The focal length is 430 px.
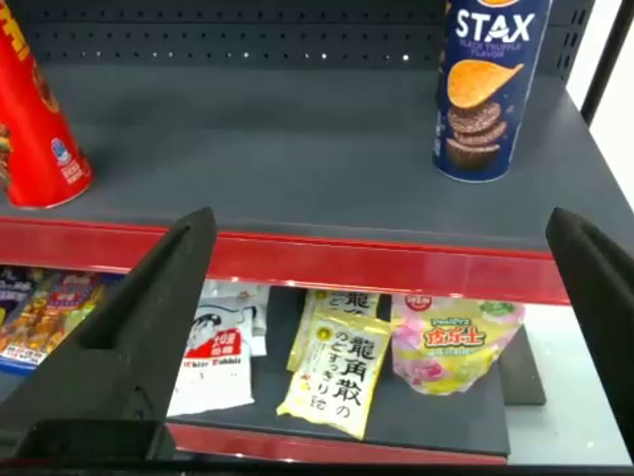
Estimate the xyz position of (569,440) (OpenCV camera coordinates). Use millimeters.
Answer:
(660, 528, 1108)

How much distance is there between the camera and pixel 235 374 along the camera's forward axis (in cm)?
69.1

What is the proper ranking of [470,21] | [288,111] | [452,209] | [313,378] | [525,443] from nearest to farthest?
[470,21] → [452,209] → [288,111] → [313,378] → [525,443]

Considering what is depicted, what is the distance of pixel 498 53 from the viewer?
28.6 cm

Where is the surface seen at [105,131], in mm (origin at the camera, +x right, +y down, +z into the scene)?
(-210, -107, 461)

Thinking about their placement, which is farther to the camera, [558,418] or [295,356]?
[558,418]

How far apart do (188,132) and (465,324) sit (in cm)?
40.5

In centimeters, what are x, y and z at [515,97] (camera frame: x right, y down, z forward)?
(14.4, -10.1, 30.9)

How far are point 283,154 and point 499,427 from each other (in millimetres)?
513

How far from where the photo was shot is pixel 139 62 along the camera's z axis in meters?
0.587

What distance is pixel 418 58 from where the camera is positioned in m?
0.523

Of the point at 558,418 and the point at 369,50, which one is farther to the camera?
the point at 558,418

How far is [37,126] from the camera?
33.2 cm

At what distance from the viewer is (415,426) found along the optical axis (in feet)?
2.089

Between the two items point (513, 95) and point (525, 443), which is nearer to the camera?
point (513, 95)

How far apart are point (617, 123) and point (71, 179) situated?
2422 millimetres

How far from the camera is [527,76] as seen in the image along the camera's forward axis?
0.993ft

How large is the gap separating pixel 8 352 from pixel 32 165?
0.550 m

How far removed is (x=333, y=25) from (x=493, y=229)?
1.098 feet

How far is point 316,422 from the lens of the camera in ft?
2.092

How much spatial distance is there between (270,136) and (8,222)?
0.225 meters

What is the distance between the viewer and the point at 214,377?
2.260ft

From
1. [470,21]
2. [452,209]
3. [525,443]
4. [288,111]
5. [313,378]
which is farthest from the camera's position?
[525,443]
